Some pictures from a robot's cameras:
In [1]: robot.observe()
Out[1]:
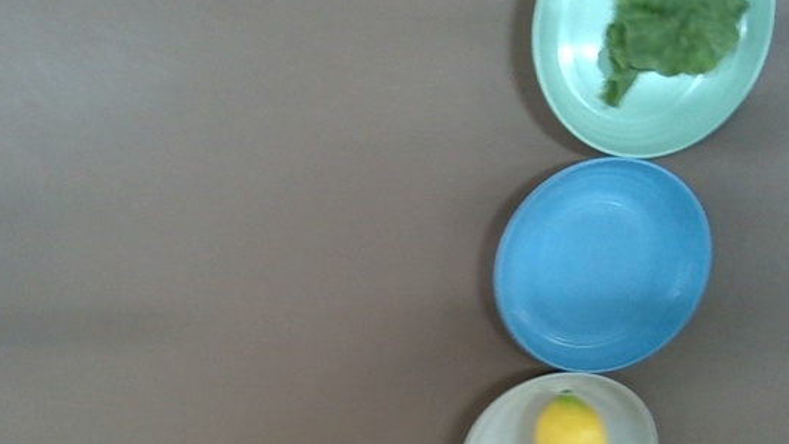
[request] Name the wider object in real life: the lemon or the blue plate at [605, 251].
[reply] the blue plate
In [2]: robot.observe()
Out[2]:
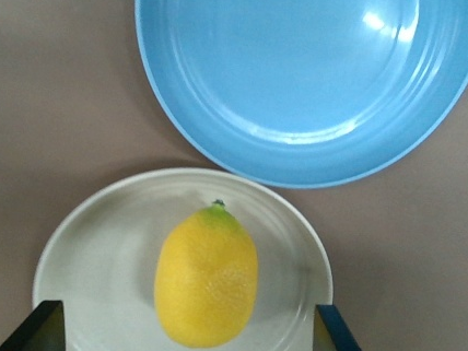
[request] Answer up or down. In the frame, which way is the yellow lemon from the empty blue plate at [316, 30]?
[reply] down
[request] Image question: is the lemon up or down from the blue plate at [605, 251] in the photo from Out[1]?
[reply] down
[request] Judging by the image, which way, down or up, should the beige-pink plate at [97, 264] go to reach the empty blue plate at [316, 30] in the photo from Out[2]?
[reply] up
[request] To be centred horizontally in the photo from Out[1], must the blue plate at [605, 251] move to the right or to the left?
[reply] left
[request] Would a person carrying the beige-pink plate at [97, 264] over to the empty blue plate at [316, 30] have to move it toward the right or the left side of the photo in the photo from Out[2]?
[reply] right
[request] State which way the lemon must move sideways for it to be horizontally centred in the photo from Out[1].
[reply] left
